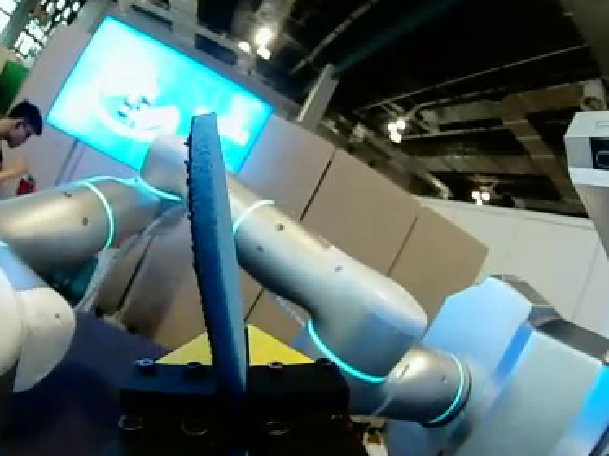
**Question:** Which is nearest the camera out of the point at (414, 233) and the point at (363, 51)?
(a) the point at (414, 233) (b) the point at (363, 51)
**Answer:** (a)

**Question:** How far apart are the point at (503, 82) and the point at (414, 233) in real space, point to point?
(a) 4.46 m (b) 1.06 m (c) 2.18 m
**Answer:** (a)

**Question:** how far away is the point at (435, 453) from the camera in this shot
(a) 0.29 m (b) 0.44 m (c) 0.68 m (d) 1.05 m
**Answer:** (b)

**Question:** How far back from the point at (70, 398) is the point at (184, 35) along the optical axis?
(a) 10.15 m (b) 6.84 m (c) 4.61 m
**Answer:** (b)

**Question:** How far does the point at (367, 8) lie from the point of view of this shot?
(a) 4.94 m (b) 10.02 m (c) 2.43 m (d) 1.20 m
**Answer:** (a)

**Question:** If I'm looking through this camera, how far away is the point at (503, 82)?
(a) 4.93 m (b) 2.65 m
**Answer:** (a)

